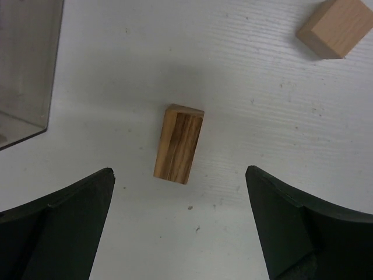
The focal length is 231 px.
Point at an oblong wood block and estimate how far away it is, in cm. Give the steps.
Location: (179, 144)
Opposite edges: (160, 139), (195, 148)
Size in pixels = sqrt((195 - 160)^2 + (148 - 139)^2) = 36 px
Actual size ≈ 2.9 cm
Distance = focal length * actual size / size in pixels = 231 * 2.9 / 36 = 18.6 cm
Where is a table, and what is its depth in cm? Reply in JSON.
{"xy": [262, 117], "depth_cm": 19.7}
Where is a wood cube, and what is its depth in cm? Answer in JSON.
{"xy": [333, 26], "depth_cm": 14.4}
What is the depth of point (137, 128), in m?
0.214
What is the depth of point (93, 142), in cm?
22.5
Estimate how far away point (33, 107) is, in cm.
21.4
